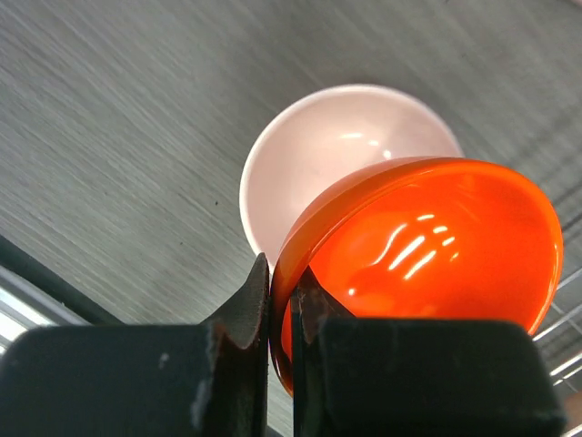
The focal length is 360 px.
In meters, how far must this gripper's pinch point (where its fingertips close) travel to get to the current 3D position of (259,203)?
0.07

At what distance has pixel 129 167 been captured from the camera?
9.43 inches

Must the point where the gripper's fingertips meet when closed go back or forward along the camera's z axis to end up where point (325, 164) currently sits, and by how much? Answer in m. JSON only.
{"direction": "forward", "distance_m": 0.081}

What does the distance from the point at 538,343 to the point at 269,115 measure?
261mm

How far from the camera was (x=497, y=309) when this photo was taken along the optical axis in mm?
151

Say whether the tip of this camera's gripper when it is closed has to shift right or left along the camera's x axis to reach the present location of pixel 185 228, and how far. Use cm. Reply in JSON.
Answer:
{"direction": "left", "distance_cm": 7.1}

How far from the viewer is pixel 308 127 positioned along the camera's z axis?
0.21 meters

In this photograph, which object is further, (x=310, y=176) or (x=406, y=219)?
(x=310, y=176)

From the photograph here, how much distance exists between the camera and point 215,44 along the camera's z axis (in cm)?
21.3

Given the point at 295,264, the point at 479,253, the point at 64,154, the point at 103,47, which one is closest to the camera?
the point at 295,264

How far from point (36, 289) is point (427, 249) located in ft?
0.99

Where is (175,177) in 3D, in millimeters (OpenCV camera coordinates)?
(-79, -29, 240)

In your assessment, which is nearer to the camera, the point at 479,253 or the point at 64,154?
the point at 479,253

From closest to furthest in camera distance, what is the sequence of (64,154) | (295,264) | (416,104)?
(295,264) → (416,104) → (64,154)

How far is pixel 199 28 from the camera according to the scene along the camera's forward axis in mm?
211

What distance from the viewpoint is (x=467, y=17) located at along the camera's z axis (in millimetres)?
203

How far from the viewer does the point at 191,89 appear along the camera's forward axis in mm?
222

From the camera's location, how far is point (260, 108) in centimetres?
22.4

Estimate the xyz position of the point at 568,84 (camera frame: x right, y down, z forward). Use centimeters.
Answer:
(16.6, -8.1, 21.1)

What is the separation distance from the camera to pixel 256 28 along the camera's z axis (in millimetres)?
210

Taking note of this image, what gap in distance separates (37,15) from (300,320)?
0.819 ft

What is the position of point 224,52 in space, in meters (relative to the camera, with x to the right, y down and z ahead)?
(-0.041, -0.101, 0.214)

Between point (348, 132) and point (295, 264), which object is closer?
point (295, 264)

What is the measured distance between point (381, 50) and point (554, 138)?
0.401 ft

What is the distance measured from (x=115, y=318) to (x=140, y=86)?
0.18 metres

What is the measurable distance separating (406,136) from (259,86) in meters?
0.09

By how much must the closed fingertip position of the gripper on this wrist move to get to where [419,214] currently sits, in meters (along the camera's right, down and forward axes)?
(0.062, -0.021, 0.013)
